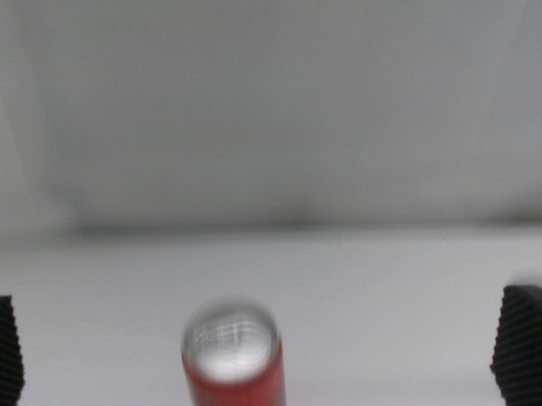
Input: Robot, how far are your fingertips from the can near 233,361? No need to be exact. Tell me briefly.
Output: I estimate 202 millimeters.
